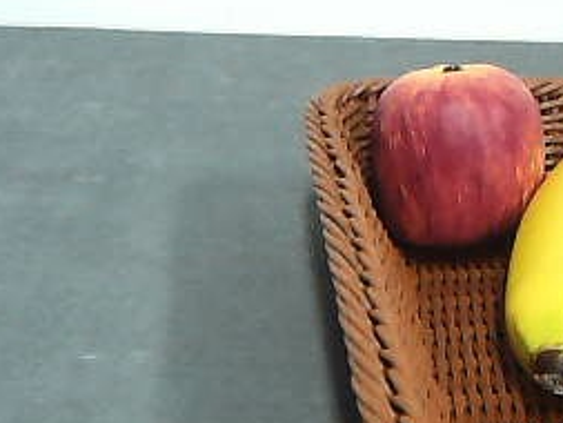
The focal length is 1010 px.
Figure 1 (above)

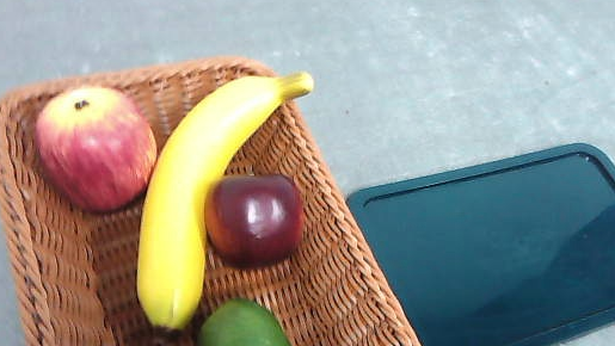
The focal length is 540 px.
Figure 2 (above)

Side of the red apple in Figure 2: left.
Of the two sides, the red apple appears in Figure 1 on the right.
